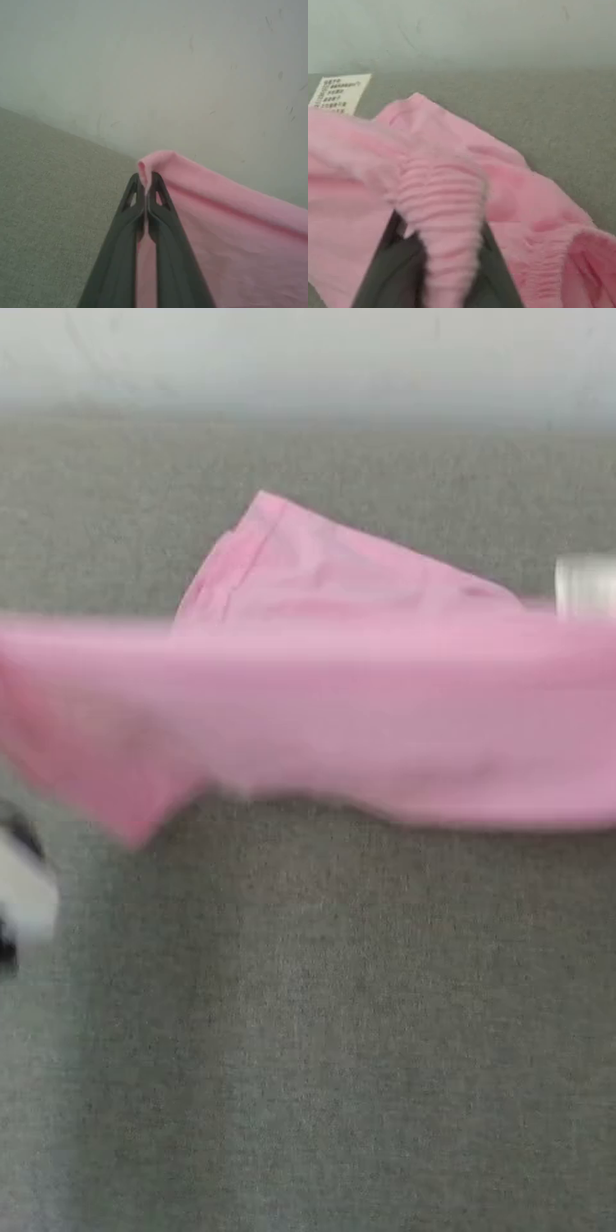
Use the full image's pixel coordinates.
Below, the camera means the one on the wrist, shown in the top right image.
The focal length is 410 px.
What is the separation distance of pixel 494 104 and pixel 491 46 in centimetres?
20.9

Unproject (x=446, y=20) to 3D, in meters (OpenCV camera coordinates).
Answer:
(-0.021, -0.186, 0.557)

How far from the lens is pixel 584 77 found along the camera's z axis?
369mm

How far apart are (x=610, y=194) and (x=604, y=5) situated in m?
0.264

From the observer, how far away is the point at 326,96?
0.521 meters

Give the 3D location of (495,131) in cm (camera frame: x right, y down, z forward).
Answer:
(2.9, -1.9, 35.3)

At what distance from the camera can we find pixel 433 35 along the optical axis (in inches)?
23.33

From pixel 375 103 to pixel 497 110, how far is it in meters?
0.157

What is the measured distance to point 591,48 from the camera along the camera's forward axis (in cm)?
49.9

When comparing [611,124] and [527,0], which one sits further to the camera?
[527,0]

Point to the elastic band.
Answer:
(443, 192)

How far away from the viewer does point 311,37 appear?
72.7cm

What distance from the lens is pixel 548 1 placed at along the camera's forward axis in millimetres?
470

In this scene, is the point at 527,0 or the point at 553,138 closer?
the point at 553,138

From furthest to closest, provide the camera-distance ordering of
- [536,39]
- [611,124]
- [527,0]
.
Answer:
[536,39], [527,0], [611,124]

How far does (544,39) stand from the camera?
1.693ft

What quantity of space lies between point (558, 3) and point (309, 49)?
1.651 ft

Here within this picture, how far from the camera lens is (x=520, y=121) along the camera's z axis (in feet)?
1.158
